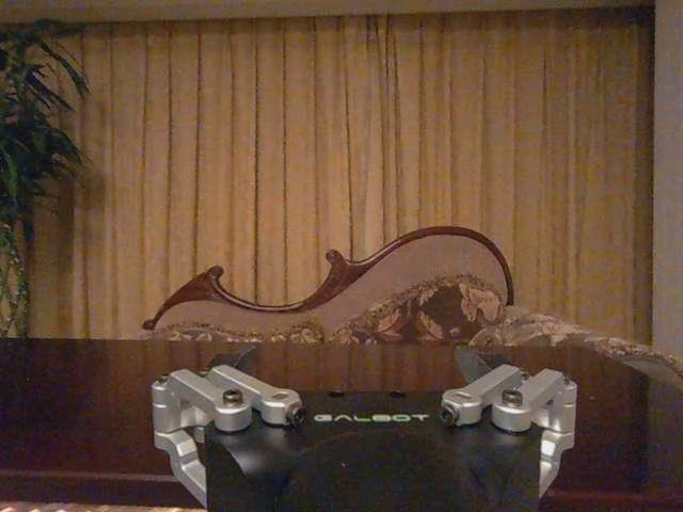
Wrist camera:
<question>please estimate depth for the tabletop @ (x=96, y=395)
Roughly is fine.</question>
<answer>about 0.5 meters</answer>
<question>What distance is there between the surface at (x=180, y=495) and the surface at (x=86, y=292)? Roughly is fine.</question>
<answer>about 2.6 meters</answer>
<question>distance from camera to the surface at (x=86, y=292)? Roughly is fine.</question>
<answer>about 2.5 meters</answer>
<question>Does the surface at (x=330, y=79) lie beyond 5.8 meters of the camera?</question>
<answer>no</answer>
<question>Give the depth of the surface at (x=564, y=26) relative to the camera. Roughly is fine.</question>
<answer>about 2.4 meters</answer>
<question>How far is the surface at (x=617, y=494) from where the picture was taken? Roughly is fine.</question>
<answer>about 0.3 meters</answer>
